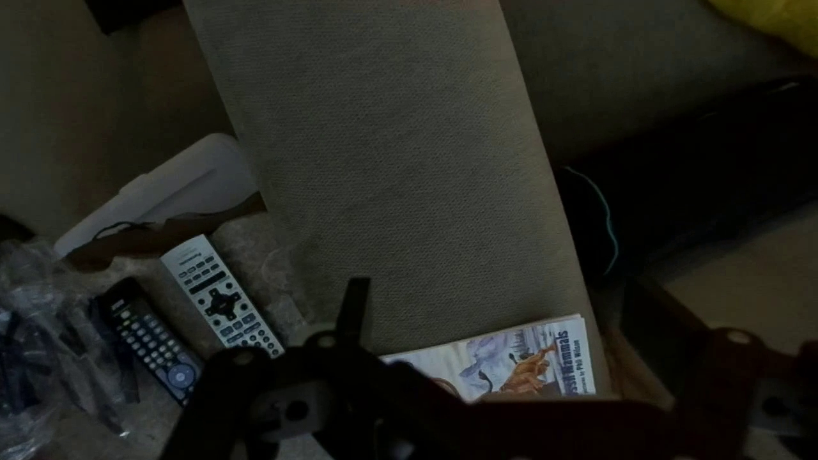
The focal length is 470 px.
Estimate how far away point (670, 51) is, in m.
0.663
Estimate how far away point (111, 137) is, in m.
0.961
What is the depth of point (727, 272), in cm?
56.6
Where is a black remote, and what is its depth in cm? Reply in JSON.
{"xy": [143, 331], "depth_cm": 47.9}
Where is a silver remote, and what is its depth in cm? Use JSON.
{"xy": [197, 267], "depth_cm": 47.7}
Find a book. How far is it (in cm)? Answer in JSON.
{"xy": [526, 360], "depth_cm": 40.5}
